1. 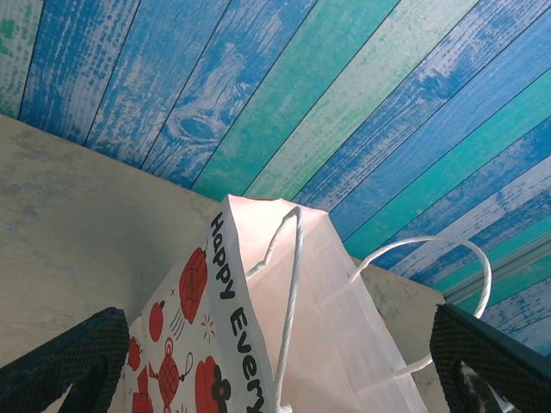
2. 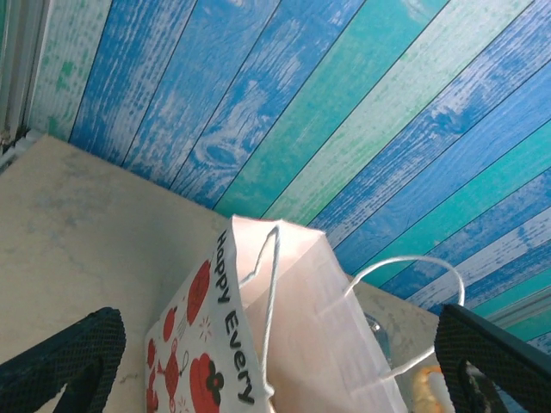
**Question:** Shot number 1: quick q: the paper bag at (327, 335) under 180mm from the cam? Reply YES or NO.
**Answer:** NO.

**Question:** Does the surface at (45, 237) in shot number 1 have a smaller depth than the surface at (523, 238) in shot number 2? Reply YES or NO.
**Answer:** YES.

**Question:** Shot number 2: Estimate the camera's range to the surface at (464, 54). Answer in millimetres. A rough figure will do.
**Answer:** 502mm.

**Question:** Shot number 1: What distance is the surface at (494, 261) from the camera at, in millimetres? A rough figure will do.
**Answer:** 930mm.

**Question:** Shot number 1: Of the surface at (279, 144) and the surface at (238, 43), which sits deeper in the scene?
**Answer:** The surface at (279, 144).

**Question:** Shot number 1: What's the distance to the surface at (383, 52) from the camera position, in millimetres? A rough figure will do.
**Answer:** 504mm.

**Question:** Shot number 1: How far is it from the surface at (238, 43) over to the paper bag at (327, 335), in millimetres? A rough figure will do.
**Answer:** 401mm.

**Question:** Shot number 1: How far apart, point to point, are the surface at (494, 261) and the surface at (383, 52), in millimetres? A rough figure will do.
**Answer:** 728mm.

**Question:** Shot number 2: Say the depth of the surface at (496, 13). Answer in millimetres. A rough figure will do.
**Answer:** 467mm.

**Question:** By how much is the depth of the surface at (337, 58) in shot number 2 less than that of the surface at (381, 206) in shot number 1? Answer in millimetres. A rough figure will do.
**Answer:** 229mm.

